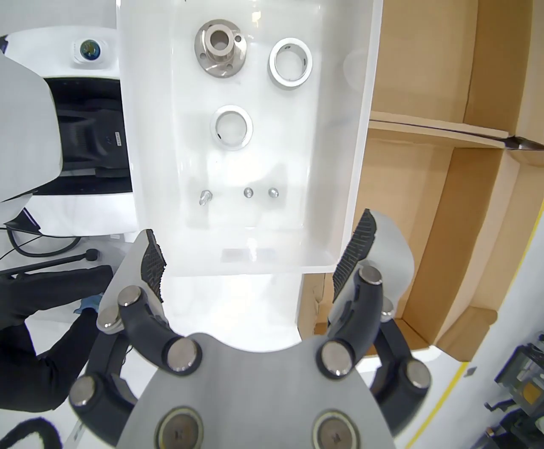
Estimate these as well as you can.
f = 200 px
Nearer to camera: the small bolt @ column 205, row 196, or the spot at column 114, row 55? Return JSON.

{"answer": "small bolt @ column 205, row 196"}

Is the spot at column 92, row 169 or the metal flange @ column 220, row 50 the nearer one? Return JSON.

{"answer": "metal flange @ column 220, row 50"}

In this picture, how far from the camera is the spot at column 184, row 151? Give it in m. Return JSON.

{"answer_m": 0.251}

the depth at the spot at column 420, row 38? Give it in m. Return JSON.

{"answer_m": 0.232}

